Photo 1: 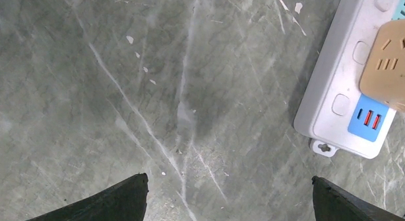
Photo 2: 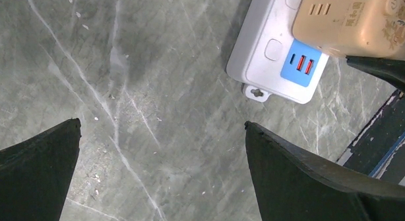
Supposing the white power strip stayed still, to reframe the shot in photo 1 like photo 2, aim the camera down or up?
down
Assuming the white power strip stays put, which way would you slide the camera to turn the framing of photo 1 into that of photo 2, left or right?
right
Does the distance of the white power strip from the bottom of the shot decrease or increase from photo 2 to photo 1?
decrease
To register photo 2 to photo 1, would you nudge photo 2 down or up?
down
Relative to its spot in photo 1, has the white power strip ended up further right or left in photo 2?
left
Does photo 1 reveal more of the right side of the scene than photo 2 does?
no
